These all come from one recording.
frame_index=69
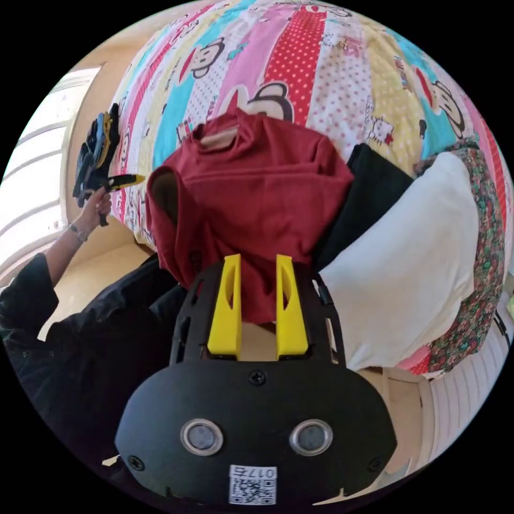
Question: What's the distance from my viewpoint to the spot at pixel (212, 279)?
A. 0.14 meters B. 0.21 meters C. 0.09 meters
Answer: C

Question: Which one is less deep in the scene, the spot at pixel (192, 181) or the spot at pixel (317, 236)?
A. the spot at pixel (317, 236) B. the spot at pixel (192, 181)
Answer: A

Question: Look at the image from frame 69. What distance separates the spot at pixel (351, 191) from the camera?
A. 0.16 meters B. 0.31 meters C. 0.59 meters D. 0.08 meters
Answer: A

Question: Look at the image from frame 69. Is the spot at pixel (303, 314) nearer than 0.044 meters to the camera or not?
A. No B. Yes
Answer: A

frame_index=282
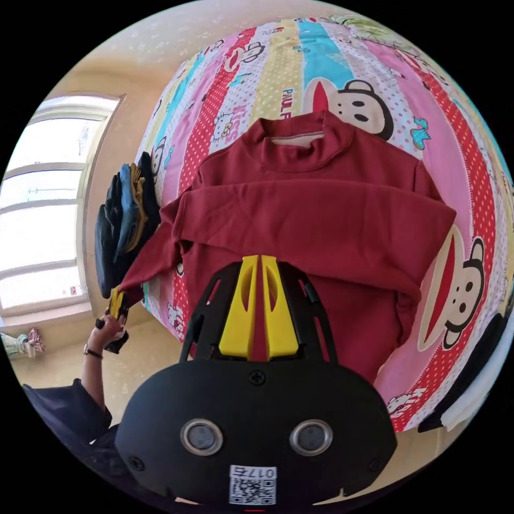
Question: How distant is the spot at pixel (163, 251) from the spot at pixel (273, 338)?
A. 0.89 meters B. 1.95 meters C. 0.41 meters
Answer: C

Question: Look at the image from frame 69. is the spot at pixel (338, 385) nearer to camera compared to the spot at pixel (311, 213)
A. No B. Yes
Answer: B

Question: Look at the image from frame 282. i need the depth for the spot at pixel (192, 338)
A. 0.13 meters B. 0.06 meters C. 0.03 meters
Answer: B

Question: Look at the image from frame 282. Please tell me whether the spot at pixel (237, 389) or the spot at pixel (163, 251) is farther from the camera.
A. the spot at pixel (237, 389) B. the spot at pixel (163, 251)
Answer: B

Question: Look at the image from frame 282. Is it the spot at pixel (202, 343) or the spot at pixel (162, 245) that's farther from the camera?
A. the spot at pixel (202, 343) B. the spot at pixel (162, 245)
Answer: B

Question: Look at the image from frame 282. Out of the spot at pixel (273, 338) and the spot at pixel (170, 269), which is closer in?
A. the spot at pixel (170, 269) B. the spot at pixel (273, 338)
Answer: B

